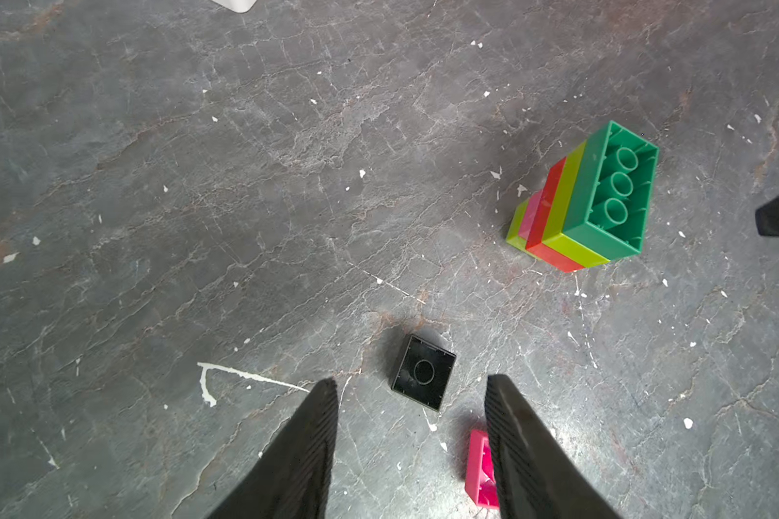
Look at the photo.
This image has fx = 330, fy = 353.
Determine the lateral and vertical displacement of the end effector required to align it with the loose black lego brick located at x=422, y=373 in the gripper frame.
Right: 0.6 centimeters, down: 8.2 centimeters
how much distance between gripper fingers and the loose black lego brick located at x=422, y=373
Approximately 11.0 centimeters
